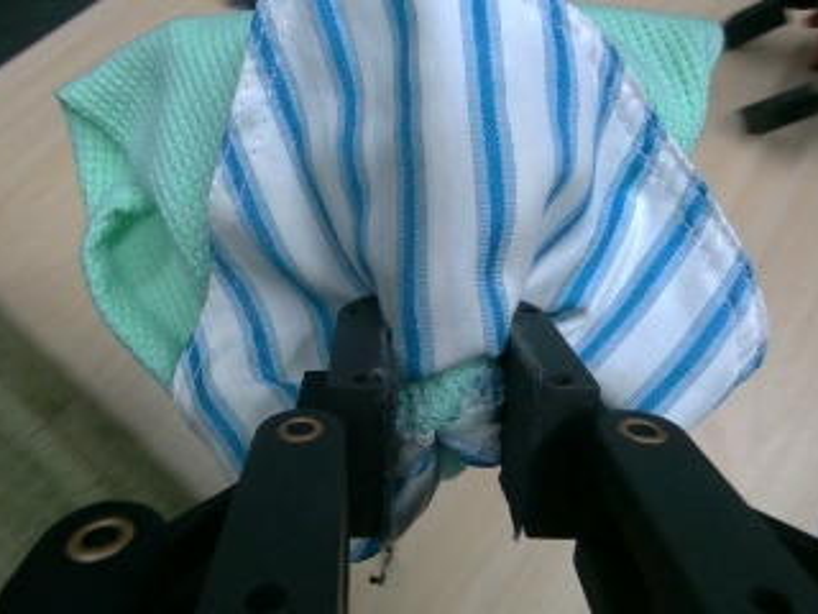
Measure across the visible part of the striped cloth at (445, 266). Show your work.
True span ≈ 9.9 cm
Endpoints: (213, 266), (750, 266)
Span in the image = 750 - 213 = 537 px
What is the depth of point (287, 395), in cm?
10.5
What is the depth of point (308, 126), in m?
0.094
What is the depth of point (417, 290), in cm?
8.6
